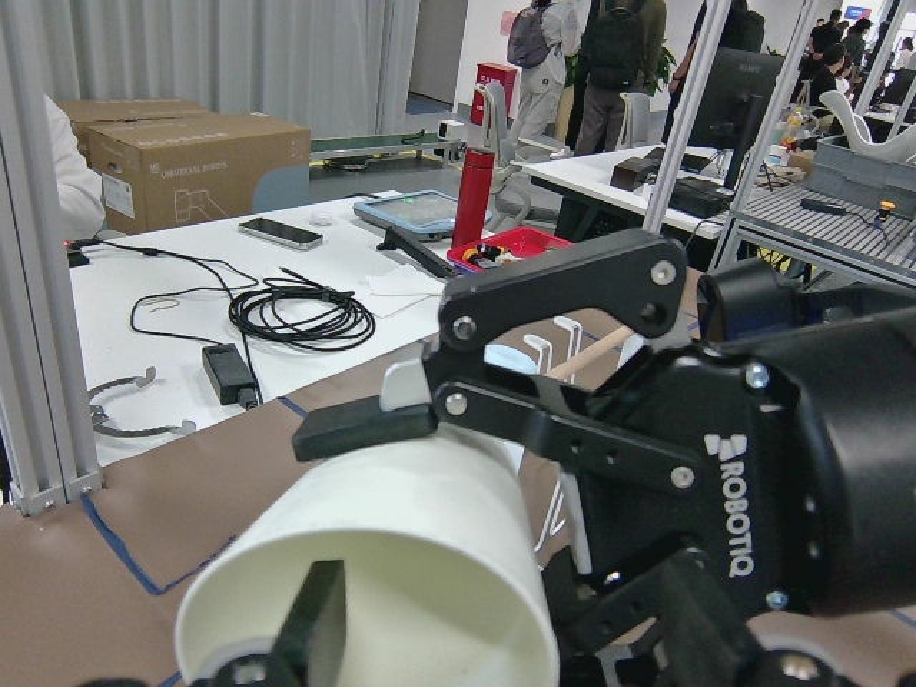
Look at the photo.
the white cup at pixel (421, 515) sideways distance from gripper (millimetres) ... left by 20
